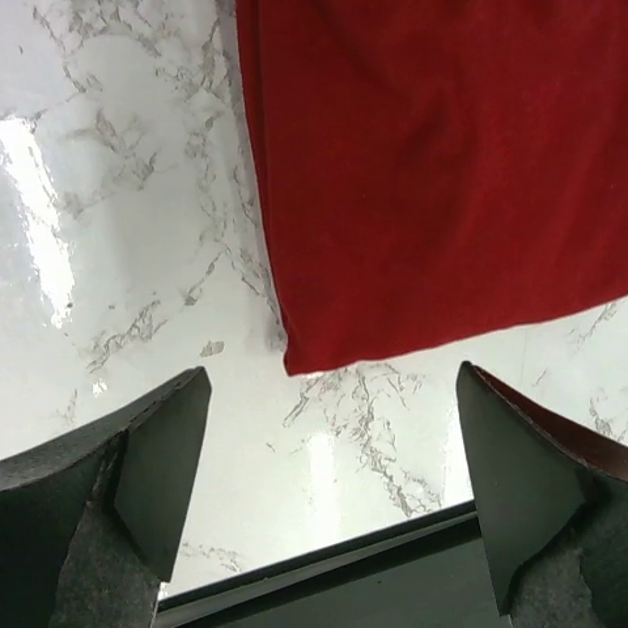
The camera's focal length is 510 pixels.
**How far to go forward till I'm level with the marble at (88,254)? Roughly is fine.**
About 6cm.

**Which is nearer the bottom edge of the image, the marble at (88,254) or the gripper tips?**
The gripper tips.

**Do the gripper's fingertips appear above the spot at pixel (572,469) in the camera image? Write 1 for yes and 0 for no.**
1.

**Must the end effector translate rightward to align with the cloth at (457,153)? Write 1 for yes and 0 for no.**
1

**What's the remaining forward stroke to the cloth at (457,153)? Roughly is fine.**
About 9cm.

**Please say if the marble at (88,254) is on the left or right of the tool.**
Left.

